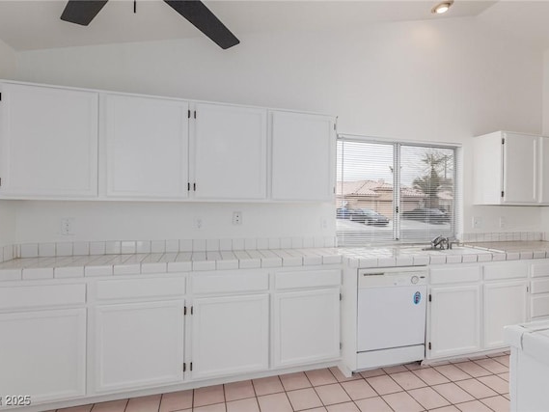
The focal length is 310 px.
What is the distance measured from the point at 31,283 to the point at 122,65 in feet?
5.81

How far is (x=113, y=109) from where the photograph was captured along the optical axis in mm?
2246

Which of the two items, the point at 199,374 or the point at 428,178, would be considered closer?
the point at 199,374

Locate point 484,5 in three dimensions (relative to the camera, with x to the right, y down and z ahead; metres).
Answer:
(2.23, -2.13, 3.18)

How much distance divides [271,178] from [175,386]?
171 centimetres

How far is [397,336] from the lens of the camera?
2.48 meters

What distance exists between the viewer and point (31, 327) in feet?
6.46

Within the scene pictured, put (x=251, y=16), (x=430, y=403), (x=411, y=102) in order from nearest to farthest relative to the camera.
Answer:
(x=430, y=403)
(x=251, y=16)
(x=411, y=102)

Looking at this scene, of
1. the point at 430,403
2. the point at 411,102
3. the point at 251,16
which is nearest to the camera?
the point at 430,403

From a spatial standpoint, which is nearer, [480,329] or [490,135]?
[480,329]

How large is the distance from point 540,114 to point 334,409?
4.17 metres

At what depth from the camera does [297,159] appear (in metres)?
2.62

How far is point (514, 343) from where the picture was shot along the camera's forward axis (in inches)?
38.4

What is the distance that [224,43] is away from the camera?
2281 millimetres

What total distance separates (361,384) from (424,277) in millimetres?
985

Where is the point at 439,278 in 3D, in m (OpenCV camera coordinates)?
(1.41, 0.62, 2.57)

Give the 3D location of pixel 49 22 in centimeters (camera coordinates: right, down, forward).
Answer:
(-151, -123, 211)

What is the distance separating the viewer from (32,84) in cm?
211

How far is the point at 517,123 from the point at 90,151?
4.53 metres

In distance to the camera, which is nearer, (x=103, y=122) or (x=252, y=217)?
(x=103, y=122)

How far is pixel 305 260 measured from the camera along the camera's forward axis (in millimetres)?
2413

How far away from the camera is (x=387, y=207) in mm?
3269

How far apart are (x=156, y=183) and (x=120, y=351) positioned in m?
1.18
